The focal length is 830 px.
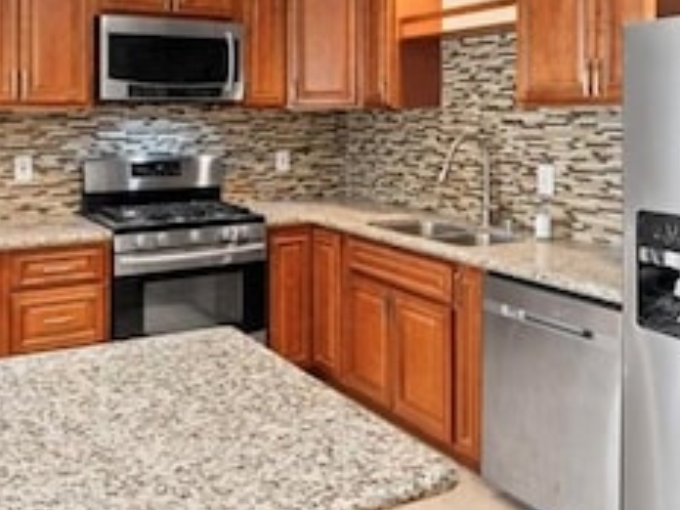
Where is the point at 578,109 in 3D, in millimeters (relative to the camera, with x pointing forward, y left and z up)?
(3383, -980, 609)

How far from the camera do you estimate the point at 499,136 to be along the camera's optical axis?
3.84 meters

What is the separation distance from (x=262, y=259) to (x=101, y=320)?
2.54 ft

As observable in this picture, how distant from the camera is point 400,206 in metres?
4.49

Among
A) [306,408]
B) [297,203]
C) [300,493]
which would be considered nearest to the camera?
[300,493]

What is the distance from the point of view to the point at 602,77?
283cm

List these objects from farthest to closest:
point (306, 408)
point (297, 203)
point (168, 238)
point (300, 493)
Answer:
point (297, 203) → point (168, 238) → point (306, 408) → point (300, 493)

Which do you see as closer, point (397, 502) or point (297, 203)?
point (397, 502)

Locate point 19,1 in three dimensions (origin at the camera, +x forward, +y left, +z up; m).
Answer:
(3.47, 1.40, 1.11)

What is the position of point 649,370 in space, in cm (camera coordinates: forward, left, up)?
(224, -80, -29)

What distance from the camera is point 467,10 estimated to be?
379cm

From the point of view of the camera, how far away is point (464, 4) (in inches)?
151

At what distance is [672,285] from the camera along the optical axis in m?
2.21

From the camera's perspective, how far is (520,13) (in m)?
3.15

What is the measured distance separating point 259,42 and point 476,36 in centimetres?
109

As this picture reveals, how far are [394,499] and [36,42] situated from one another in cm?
303

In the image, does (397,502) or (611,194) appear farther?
(611,194)

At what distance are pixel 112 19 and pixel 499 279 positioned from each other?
2.08 meters

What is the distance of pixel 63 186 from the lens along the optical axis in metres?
4.00

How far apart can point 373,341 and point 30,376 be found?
2247mm

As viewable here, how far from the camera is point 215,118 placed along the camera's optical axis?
173 inches

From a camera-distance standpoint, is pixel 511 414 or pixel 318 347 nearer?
pixel 511 414

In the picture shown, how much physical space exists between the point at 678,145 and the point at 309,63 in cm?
249
